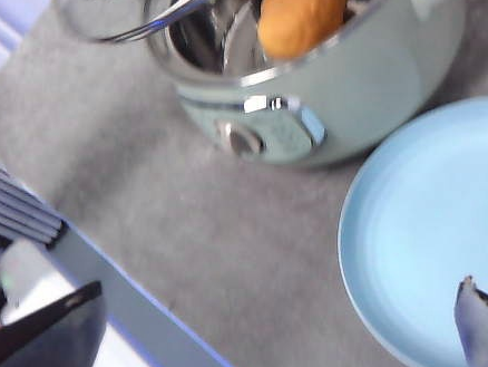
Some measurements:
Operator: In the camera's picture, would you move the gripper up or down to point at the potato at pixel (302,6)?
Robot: up
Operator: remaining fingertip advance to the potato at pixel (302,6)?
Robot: 30.0 centimeters
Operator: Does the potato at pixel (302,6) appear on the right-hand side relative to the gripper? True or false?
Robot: true
